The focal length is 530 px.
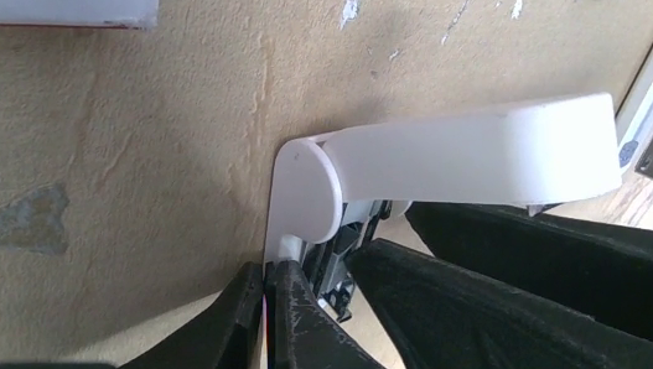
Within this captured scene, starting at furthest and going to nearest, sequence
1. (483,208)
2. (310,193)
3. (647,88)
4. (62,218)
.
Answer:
(647,88) → (483,208) → (310,193) → (62,218)

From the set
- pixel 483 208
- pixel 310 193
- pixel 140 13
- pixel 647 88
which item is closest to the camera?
pixel 140 13

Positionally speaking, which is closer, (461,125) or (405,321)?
(461,125)

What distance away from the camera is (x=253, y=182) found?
136 mm

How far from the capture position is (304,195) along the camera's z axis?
0.426ft

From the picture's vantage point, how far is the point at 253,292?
0.379 feet

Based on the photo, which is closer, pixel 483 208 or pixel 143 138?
pixel 143 138

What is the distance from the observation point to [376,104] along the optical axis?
0.152m

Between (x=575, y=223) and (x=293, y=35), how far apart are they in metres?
0.090

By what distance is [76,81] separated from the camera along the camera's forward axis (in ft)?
0.315

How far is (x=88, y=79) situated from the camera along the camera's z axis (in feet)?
0.319

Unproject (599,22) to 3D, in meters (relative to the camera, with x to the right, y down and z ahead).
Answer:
(0.105, -0.063, 0.210)

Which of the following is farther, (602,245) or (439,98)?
(439,98)

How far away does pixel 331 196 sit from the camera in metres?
0.123

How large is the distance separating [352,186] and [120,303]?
0.064 m

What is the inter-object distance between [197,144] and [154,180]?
0.041 ft

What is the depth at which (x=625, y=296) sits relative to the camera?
13.6 centimetres

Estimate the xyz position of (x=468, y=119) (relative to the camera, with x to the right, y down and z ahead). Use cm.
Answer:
(2.3, -1.1, 8.9)

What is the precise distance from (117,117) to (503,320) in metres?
0.091

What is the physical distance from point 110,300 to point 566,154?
104 millimetres

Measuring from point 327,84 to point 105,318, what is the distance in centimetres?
8.0

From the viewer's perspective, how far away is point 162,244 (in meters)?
0.127

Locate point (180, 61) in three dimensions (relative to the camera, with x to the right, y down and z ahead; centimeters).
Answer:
(-3.0, -2.5, 10.7)
